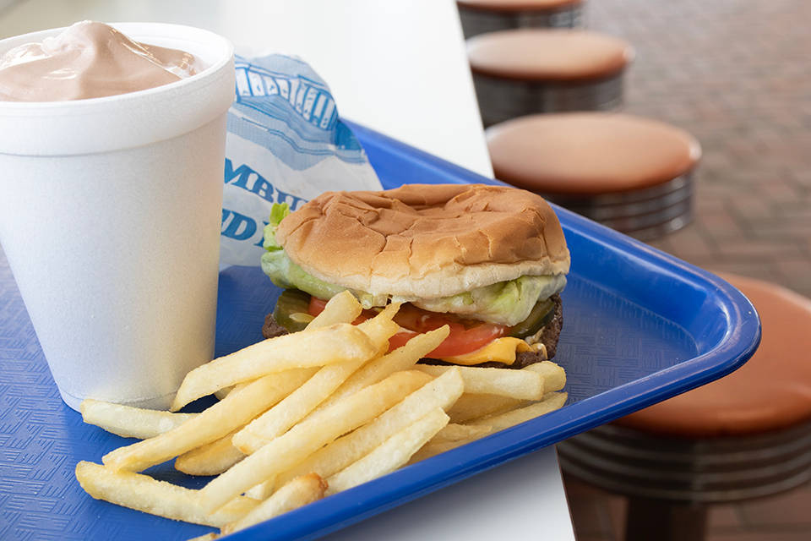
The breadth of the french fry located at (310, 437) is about 0.4 in.
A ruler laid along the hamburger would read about 4.1 in.
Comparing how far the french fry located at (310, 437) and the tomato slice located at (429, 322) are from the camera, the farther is the tomato slice.
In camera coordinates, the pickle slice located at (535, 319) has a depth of 17.1 in.
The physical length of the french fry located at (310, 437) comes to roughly 2.9 in.
